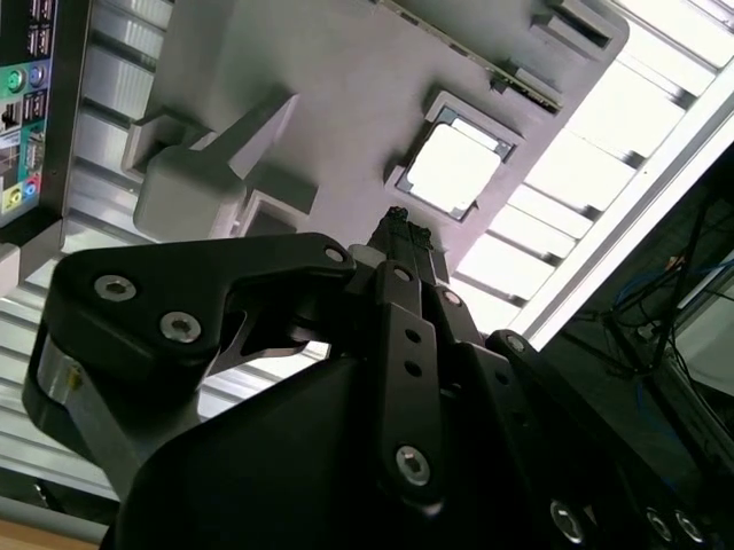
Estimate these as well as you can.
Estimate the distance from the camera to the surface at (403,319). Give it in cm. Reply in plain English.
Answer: The depth at the surface at (403,319) is 9.7cm.
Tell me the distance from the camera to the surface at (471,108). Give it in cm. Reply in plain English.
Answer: The camera sees the surface at (471,108) at a depth of 24.6cm.
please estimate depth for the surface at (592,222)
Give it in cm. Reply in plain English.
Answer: The surface at (592,222) has a depth from the camera of 29.9cm.
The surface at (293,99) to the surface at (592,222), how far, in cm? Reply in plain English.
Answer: A string stretched from the surface at (293,99) to the surface at (592,222) would measure 20.6cm.
